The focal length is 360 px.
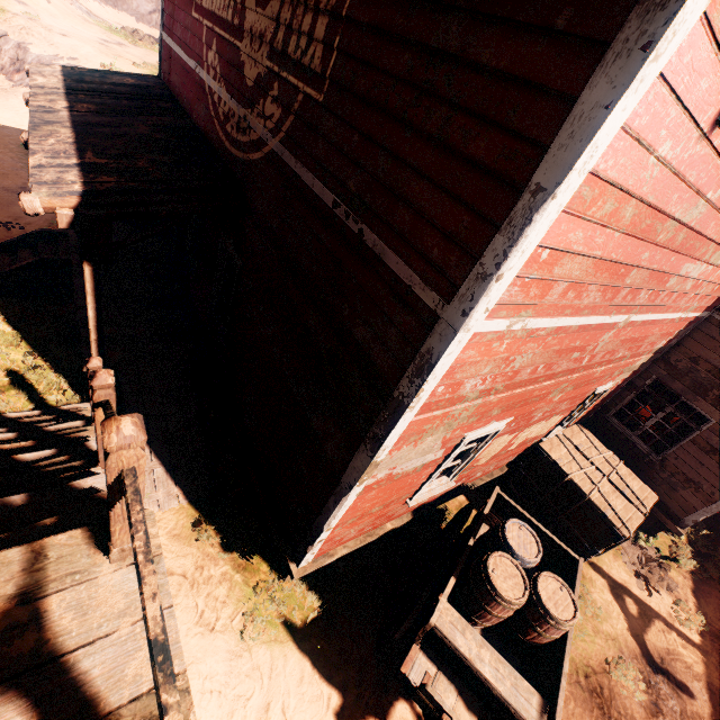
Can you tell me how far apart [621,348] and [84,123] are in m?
8.80

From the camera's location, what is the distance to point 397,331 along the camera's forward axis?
2.84 meters

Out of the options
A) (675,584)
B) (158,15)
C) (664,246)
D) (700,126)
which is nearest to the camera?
(700,126)

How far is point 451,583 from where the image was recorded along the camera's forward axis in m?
4.64

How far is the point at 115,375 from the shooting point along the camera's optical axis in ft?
19.7

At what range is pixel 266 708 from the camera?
4.35 m

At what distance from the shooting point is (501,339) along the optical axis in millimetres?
2828

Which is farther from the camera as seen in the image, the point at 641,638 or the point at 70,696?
the point at 641,638

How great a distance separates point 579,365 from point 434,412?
271 cm

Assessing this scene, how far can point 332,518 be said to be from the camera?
389cm

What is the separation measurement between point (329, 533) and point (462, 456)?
91.2 inches

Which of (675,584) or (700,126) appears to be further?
(675,584)

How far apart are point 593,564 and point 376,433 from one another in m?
7.92

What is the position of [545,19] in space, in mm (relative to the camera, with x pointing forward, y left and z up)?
(1797, -924, 1699)

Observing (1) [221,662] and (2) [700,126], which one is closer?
(2) [700,126]

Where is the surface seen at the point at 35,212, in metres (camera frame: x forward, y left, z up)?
(4.01, 3.61, 1.65)

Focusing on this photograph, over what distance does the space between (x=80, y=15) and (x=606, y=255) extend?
3344 centimetres

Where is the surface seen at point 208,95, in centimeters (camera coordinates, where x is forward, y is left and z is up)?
(580, 244, 427)

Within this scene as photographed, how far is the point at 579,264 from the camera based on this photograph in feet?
8.65

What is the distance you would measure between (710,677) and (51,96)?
630 inches

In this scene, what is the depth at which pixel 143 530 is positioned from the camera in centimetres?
146

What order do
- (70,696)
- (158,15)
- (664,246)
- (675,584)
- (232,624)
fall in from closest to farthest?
(70,696) → (664,246) → (232,624) → (675,584) → (158,15)

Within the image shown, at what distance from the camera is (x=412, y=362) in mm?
2699
